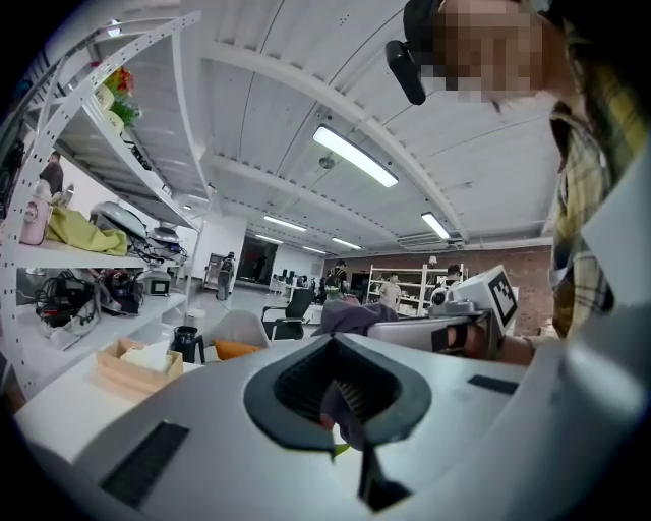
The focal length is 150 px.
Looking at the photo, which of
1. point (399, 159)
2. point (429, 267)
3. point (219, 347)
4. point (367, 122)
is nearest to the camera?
point (219, 347)

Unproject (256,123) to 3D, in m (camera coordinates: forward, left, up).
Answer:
(1.511, 0.931, 1.786)

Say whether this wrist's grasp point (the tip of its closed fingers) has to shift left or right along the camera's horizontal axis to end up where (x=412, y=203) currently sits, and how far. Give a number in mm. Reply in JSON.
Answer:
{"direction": "right", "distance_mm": 1626}

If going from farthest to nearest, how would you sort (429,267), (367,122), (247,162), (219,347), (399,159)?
(429,267) → (247,162) → (399,159) → (367,122) → (219,347)

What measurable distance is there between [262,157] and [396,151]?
204.4 cm

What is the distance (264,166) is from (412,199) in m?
2.784

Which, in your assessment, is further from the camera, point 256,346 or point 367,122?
point 367,122

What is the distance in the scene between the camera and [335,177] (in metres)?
2.472

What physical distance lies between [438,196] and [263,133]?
278.5 centimetres

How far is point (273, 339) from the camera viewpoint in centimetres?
150.9

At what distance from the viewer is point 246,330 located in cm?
99.2

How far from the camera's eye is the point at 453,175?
1697 millimetres

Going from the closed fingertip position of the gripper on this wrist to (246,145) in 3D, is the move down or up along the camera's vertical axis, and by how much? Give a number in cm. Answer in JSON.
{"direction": "up", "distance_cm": 184.2}

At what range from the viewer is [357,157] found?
1.506 m

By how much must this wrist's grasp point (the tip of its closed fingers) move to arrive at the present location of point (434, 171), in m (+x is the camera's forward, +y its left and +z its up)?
(1.648, -1.519, 1.319)

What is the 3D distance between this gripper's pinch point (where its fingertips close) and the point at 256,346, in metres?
1.136

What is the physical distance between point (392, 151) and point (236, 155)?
247.5 cm

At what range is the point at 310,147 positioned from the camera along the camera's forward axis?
187.4 cm

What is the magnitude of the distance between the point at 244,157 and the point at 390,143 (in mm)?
2326

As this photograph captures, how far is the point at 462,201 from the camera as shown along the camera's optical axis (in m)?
2.136

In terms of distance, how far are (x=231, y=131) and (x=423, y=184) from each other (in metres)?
2.885

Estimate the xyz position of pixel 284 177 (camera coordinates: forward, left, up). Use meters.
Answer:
(2.676, 0.835, 1.576)

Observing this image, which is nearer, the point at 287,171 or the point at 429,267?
the point at 287,171

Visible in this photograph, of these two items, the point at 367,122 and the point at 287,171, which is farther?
the point at 287,171

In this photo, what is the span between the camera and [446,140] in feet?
4.087

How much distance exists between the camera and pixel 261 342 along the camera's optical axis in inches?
38.08

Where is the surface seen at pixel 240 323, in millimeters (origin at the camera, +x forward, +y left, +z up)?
(1002, 647, -470)
